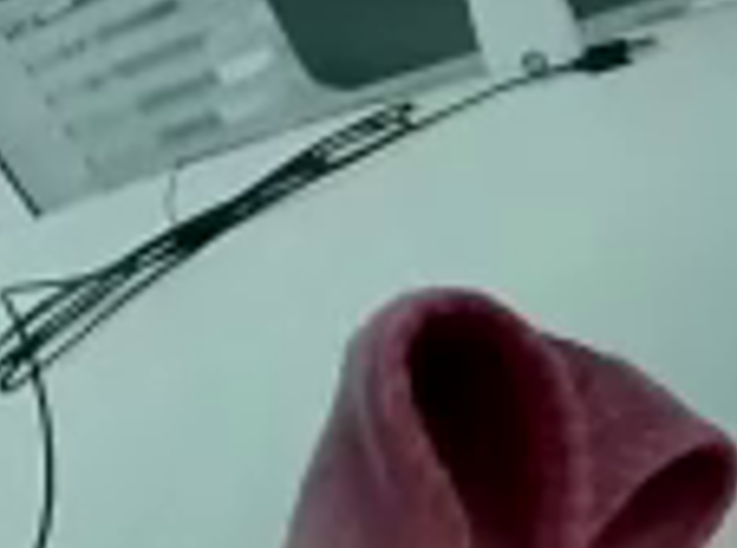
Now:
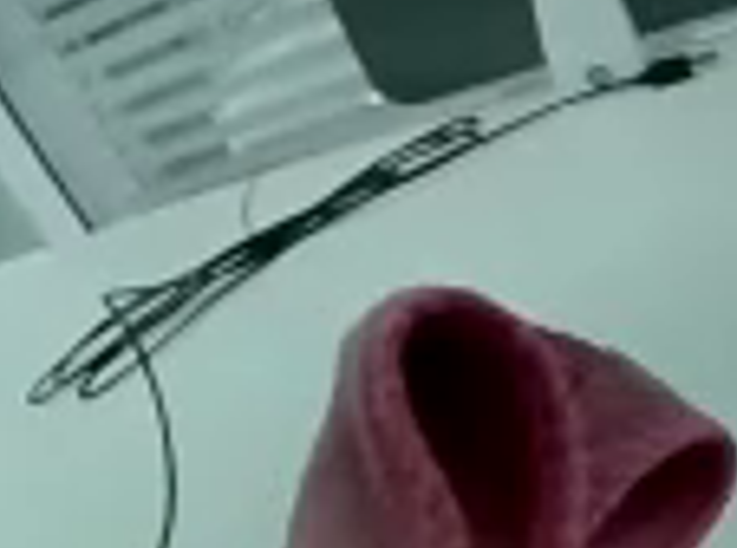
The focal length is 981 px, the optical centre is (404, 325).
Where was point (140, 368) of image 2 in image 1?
[44, 363]
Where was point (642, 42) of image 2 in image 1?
[578, 27]
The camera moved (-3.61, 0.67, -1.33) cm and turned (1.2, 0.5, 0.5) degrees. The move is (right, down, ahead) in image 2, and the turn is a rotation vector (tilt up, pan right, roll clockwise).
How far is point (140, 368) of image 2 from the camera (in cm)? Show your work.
In image 1: (44, 363)
Lens distortion: too large to triangulate
Depth ≈ 41.3 cm
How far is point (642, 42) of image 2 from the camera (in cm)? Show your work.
In image 1: (578, 27)
Lens distortion: too large to triangulate
Depth ≈ 42.1 cm
